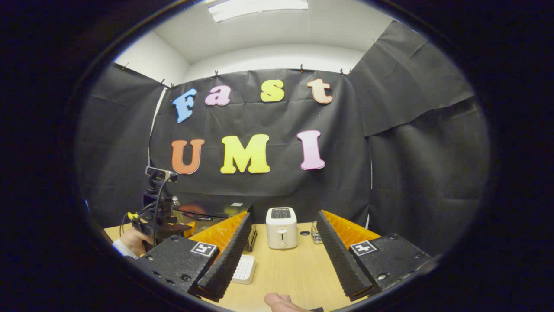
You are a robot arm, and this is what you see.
Query: I'm wondering how far the toaster at <281, 227> is from the spot at <184, 164>. [centimeters] Roughly is fine.
Result: 88
Query: Quick one: depth of the spot at <352, 114>, in centimeters? Roughly is fine.
Result: 97
